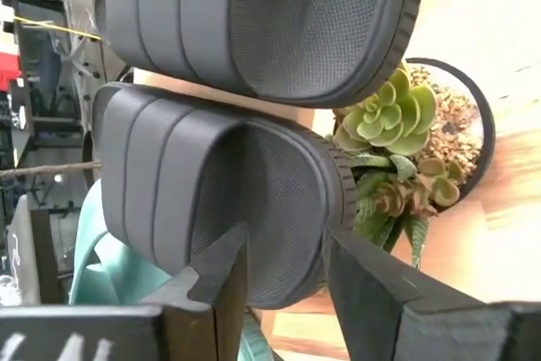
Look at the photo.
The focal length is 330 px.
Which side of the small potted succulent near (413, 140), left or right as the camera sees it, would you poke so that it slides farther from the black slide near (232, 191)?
left

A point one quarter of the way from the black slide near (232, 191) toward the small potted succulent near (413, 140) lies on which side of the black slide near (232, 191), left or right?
right

